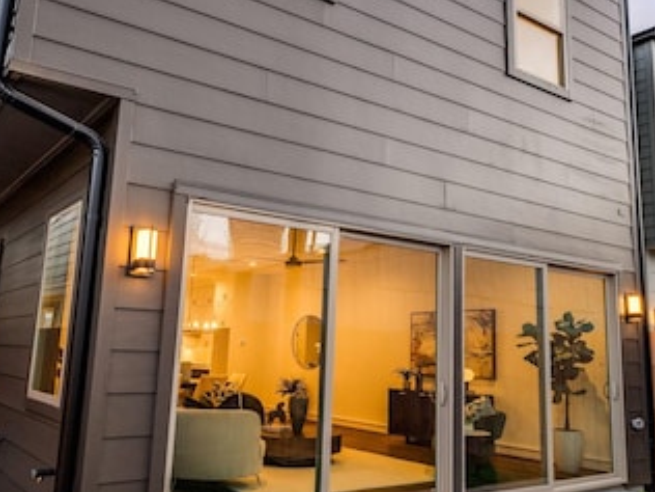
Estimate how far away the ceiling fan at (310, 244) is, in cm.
446.1
